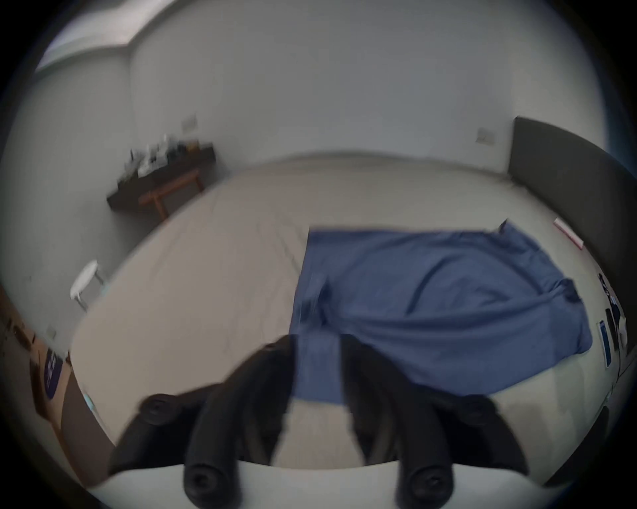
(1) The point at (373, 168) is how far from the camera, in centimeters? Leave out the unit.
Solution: 78
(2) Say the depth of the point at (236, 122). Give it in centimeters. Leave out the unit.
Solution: 103
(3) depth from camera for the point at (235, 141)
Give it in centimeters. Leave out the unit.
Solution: 113
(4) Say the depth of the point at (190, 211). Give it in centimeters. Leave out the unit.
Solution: 66
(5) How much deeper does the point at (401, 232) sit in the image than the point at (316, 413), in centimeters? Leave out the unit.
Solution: 24
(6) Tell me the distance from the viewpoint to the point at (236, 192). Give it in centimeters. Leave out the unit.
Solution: 73
